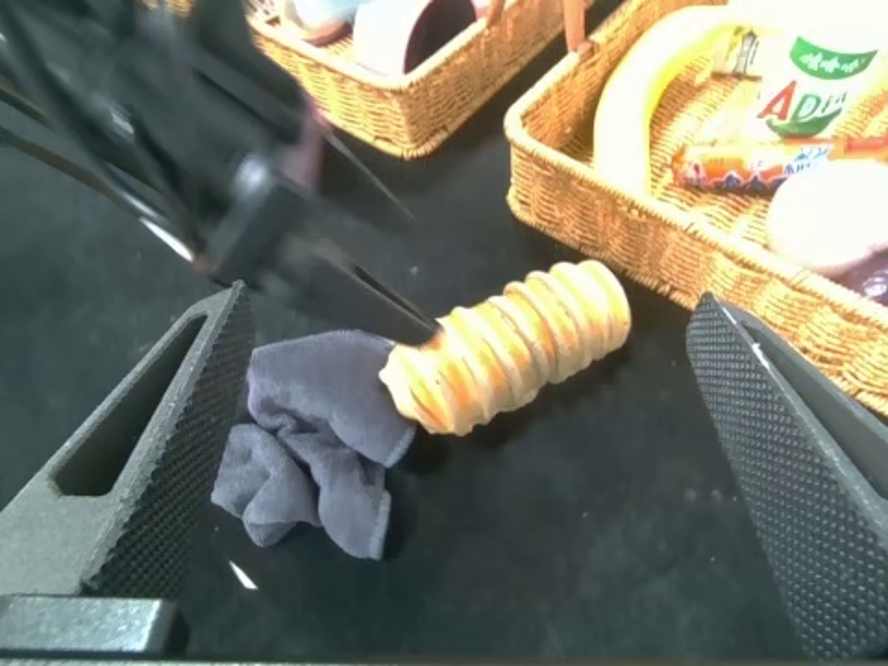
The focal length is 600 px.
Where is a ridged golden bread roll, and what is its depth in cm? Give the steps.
Location: (507, 346)
Opposite edges: (394, 404), (622, 290)
Size in pixels = √((622 − 394)² + (404 − 290)²) = 255 px
Actual size ≈ 13.7 cm
Depth = focal length × actual size / size in pixels = 600 × 13.7 / 255 = 32.2 cm
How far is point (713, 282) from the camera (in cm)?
32.5
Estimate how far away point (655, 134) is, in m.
0.42
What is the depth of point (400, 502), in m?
0.32
